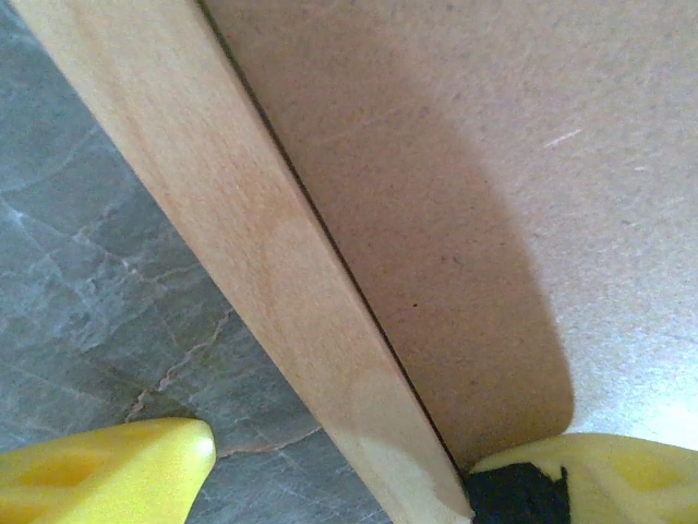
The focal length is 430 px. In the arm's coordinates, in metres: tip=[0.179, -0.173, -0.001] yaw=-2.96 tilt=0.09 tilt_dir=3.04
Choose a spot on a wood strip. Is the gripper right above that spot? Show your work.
Wood strip: at (146, 64)
Going straight down, the gripper lands at: (349, 422)
Gap right in the image ≈ -0.024 m
Gap up in the image ≈ 0.073 m
Image right, in the arm's axes = (cos(yaw), sin(yaw)) = (cos(-2.96), sin(-2.96)) = (-0.984, -0.181)
Image up, in the arm's axes = (-sin(yaw), cos(yaw)) = (0.181, -0.984)
Move = gap right × image right + gap up × image up = -0.024 × (-0.984, -0.181) + 0.073 × (0.181, -0.984) = (0.037, -0.067) m
New position = tip + move = (0.179, -0.173) + (0.037, -0.067) = (0.216, -0.240) m
Distance to move = √(0.037² + (-0.067)²) = 0.077 m
Lined up (within 0.02 m)? 0.077 ≥ 0.02, so no
